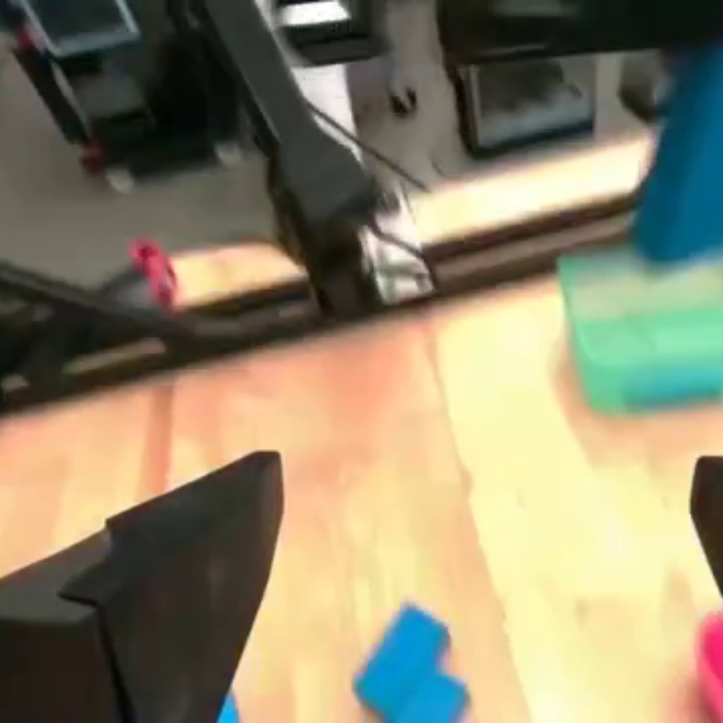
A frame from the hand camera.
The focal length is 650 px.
(1) Specify the displacement of the fingertips to the blue block at 402,663, resolved along the gripper's left-right, up-down and forward-back axes. Reply in plain English.
Solution: The TCP reaches the blue block at 402,663 after a tool-frame translation of 3.1 cm left, 24.5 cm down and 20.3 cm forward.
